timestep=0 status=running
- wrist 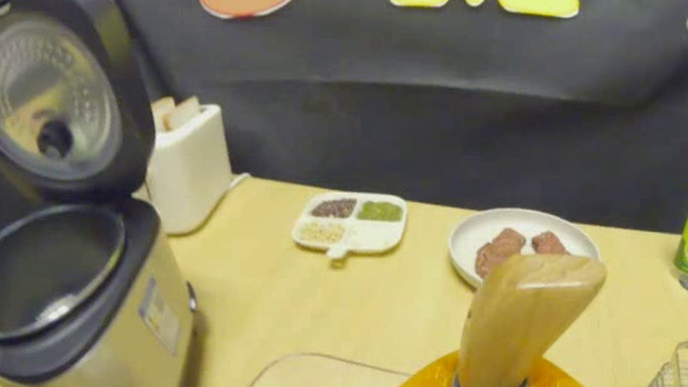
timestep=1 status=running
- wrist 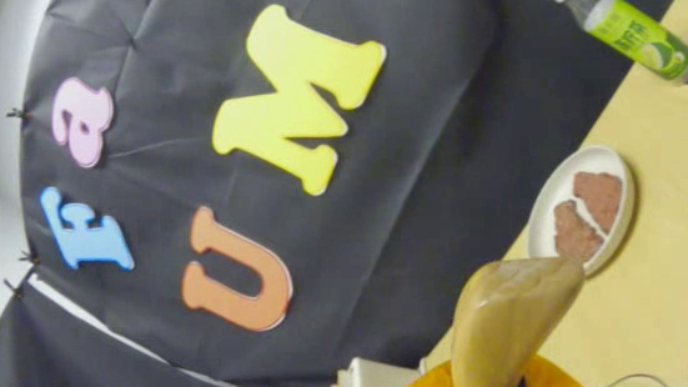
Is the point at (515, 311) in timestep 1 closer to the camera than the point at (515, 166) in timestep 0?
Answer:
Yes
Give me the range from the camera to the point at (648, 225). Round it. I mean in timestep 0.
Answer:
About 26 inches
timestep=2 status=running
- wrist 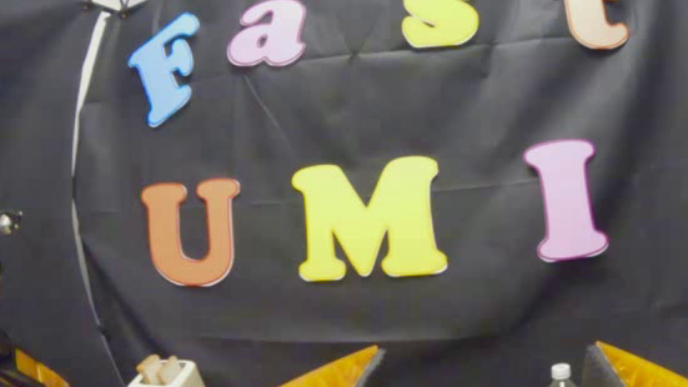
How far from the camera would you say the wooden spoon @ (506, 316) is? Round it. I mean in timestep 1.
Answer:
About 3 inches
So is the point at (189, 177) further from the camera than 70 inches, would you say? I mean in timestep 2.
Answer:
No
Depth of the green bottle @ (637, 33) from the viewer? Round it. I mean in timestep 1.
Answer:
About 13 inches
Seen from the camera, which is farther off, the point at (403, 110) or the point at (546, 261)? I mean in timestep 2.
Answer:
The point at (403, 110)
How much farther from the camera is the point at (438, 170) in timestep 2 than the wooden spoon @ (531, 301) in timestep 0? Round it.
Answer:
33 inches
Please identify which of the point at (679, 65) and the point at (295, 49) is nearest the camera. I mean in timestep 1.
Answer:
The point at (679, 65)
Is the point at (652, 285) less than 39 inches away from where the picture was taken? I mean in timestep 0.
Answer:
Yes
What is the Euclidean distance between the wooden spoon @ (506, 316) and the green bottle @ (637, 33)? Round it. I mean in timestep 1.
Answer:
About 17 inches
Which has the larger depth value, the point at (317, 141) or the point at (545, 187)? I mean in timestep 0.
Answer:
The point at (317, 141)
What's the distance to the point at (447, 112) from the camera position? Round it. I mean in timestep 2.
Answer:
About 37 inches
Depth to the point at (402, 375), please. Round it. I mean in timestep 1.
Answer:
About 29 inches
